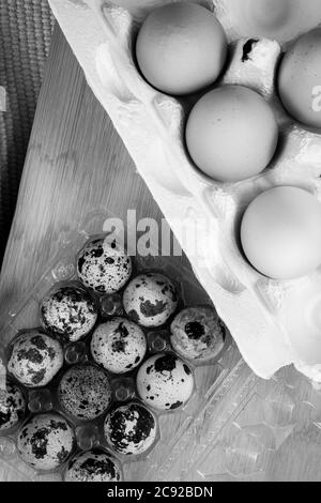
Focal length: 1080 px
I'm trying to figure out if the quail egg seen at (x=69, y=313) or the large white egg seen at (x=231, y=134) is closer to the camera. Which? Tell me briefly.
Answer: The large white egg, I think.
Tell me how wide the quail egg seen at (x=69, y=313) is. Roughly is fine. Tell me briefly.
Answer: Something like 1 in.
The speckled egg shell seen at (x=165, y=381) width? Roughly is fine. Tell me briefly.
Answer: It's about 1 in across.
